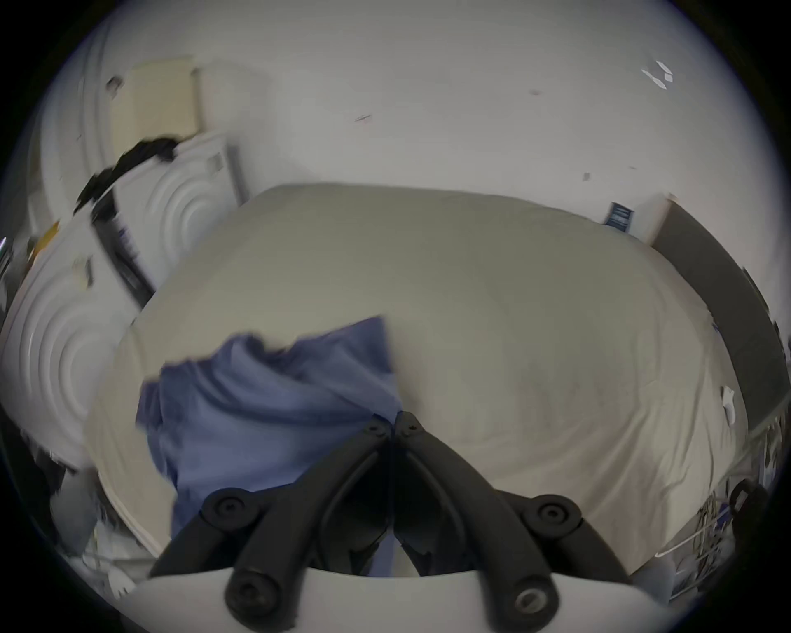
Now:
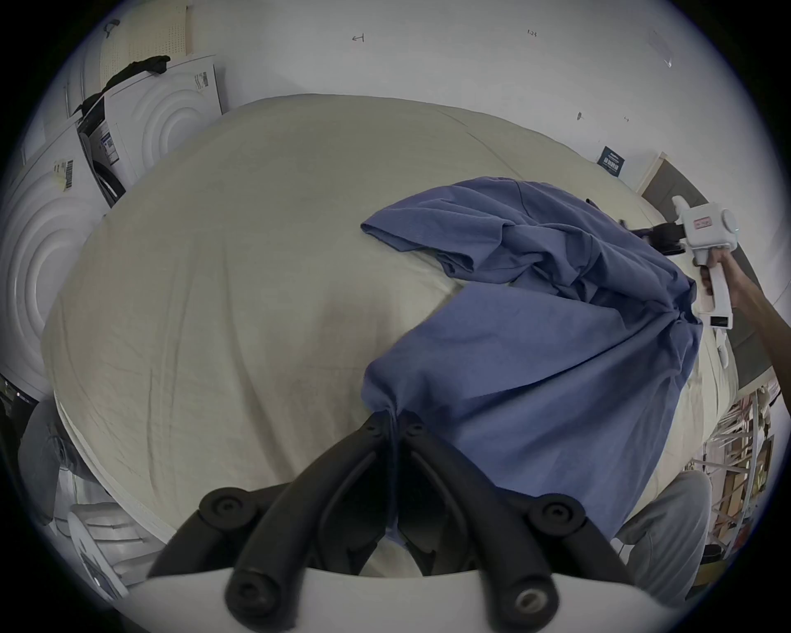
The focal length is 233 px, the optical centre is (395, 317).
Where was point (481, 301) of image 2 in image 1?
hidden
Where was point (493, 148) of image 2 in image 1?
[496, 279]
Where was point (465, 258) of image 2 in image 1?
hidden
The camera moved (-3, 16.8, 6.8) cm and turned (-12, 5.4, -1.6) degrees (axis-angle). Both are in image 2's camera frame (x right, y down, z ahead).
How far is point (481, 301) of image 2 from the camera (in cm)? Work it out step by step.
Match in image 1: hidden, so can't triangulate
Estimated depth: about 15.1 cm
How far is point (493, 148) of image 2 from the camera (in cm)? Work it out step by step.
Match in image 1: (496, 279)
Lens distortion: too large to triangulate
Estimated depth: about 34.7 cm
